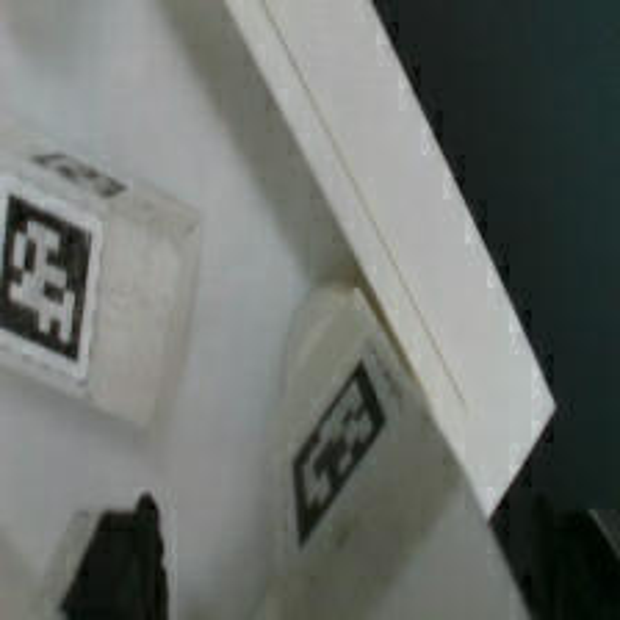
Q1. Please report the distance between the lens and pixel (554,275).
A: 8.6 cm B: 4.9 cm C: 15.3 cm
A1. C

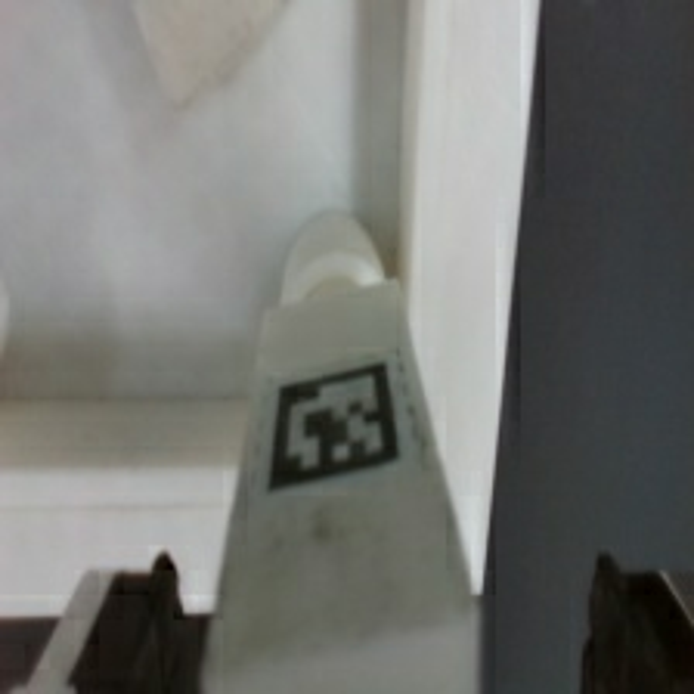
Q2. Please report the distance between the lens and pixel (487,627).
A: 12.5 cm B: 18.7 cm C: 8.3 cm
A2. B

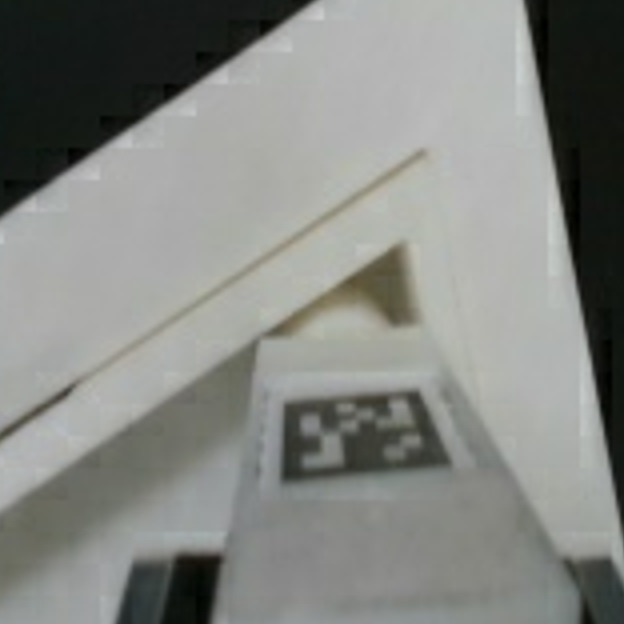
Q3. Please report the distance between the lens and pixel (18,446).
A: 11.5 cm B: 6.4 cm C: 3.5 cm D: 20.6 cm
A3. A

